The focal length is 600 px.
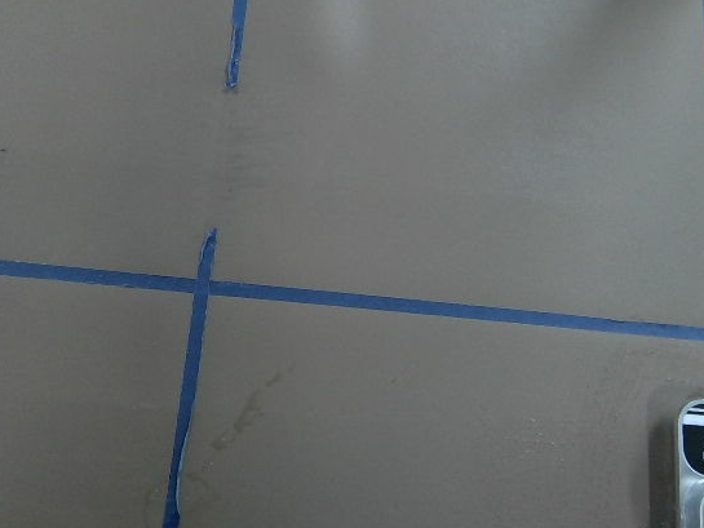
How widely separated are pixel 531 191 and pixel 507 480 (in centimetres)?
21.2

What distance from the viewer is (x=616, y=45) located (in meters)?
0.50

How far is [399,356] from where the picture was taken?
42.1cm

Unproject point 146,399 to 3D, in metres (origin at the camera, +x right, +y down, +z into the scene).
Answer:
(-0.133, 0.088, 0.392)

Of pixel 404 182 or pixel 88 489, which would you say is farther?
pixel 404 182

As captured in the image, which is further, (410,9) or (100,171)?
(410,9)

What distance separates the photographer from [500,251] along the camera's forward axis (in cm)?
44.7

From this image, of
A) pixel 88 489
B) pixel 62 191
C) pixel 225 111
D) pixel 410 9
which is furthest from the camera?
pixel 410 9

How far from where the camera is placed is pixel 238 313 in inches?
16.20

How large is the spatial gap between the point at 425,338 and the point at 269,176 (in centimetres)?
16.2

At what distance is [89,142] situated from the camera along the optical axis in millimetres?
420

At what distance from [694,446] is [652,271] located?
0.13 m

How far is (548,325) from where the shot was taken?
44.1 cm

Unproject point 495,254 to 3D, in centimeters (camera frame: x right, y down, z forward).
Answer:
(10.7, -0.7, 44.6)

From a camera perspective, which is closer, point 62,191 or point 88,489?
point 88,489

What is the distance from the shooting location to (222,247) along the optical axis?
0.42 metres

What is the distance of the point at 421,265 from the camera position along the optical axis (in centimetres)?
43.6

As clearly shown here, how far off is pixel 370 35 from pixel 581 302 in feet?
0.86

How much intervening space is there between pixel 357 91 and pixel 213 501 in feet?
1.01

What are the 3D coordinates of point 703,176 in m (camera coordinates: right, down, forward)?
(0.286, -0.071, 0.484)

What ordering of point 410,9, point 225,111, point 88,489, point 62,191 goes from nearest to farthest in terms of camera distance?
point 88,489, point 62,191, point 225,111, point 410,9

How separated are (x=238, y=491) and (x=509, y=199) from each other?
0.28 metres

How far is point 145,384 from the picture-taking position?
39.4cm
